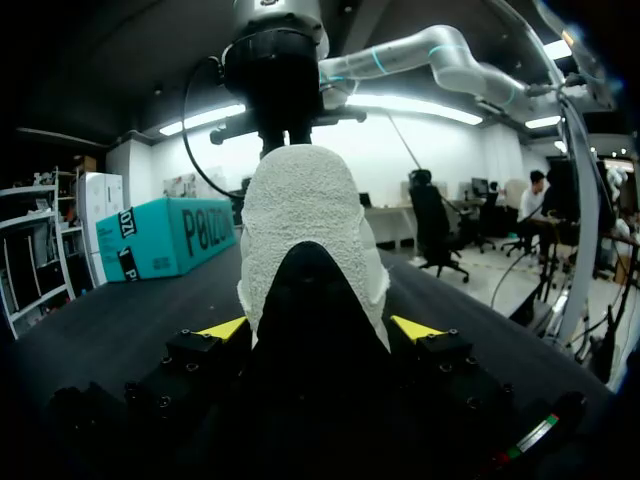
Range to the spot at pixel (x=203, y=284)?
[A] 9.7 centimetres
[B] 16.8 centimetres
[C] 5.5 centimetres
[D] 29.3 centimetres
[D]
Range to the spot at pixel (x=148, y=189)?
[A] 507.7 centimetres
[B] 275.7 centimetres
[B]
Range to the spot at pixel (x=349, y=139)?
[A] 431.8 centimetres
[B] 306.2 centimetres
[B]
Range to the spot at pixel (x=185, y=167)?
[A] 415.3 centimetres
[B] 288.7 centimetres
[B]
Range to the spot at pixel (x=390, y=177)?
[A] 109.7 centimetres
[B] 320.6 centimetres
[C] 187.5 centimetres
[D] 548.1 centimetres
[B]
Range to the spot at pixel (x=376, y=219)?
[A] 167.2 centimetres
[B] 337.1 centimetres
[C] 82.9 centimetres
[B]
